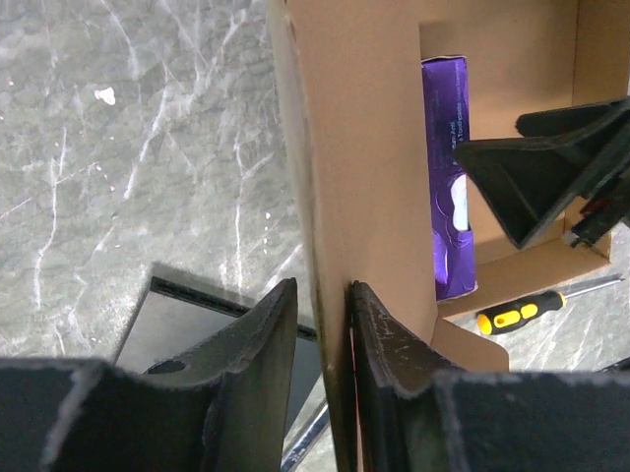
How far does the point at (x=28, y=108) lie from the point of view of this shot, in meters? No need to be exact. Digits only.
0.28
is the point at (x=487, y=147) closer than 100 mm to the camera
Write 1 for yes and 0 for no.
0
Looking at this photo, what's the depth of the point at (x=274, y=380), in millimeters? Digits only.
102
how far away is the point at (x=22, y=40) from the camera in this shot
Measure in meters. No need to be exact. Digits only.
0.27
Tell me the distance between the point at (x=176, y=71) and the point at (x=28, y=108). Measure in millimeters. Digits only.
94
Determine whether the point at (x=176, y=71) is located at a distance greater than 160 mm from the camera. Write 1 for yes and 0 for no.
1
